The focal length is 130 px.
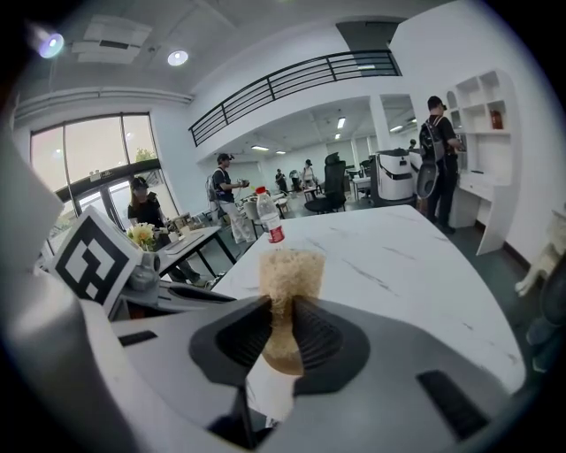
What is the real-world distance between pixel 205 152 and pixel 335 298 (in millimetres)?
4715

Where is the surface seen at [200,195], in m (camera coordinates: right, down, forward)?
(-2.628, -1.026, 3.670)

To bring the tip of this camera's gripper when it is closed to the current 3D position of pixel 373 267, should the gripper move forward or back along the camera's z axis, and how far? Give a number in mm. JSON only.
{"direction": "forward", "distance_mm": 172}

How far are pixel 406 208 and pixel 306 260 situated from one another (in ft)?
2.09

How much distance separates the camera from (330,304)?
0.08m

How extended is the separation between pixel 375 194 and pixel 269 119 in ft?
9.38

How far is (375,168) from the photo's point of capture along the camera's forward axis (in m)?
2.00

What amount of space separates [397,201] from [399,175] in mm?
423

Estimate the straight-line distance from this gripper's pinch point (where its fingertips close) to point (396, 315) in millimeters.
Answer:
229

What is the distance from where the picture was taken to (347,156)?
193.21 inches

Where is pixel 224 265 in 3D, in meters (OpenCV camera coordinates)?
(-1.007, 0.609, 2.053)

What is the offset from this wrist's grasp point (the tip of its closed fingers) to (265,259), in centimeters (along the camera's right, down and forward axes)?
(-1.0, -2.6, 0.7)

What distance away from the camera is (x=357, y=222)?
49.0cm

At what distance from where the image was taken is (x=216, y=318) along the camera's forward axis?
61 millimetres

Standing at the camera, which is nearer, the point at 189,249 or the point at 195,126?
the point at 189,249

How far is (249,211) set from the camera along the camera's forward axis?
1.68m

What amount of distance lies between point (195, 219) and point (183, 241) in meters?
2.79

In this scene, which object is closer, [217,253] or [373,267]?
[373,267]

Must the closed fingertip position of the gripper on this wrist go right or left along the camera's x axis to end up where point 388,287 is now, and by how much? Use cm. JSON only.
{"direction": "right", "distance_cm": 21.7}

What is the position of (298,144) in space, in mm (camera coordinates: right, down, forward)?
(555, -3526, 5016)

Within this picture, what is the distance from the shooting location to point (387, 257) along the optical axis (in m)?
0.29

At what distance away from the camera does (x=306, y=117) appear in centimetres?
285.9

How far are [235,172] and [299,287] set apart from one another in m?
5.54

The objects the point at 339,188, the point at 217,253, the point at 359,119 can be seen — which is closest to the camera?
the point at 339,188

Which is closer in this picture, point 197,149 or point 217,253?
point 217,253

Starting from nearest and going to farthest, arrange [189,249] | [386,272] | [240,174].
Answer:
1. [386,272]
2. [189,249]
3. [240,174]

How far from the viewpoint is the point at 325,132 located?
161.79 inches
